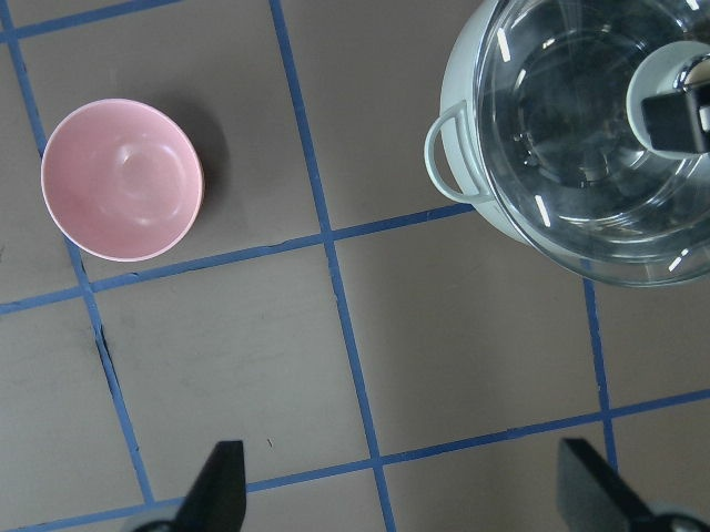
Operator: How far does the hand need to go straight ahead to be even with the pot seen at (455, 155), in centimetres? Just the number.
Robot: 26.0
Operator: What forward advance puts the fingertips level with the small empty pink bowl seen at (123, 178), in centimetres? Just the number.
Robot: 32.6
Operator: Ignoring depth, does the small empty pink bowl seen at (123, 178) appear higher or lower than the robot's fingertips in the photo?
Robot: higher
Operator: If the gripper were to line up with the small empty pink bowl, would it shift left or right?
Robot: left
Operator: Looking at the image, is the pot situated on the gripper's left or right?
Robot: right
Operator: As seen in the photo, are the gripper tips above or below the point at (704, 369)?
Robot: below
